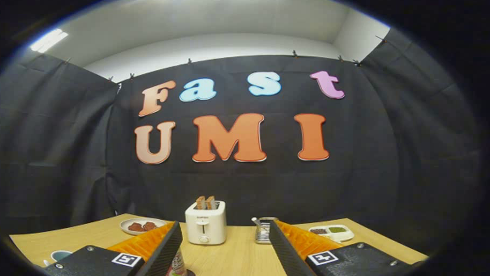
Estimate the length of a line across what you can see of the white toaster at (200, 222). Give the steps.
Physical size ~ 13.7 cm
Edge pixels: (186, 223), (226, 222)
Size in the image = sqrt((226 - 186)**2 + (223 - 222)**2) = 40 px
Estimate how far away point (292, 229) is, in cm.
11.8
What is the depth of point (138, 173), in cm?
102.9
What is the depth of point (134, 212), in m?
1.028
